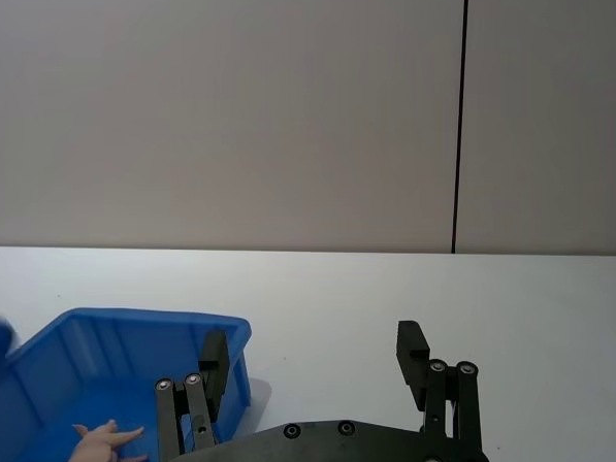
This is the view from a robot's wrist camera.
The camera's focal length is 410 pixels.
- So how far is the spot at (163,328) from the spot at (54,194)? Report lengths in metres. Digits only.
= 0.421
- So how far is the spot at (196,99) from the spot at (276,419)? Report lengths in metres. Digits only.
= 0.393
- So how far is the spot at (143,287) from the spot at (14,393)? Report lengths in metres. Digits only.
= 0.231
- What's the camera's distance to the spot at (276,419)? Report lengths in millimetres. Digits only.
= 319
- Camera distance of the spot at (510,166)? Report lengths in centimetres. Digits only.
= 48.0
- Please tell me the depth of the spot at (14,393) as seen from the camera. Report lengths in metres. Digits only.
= 0.298
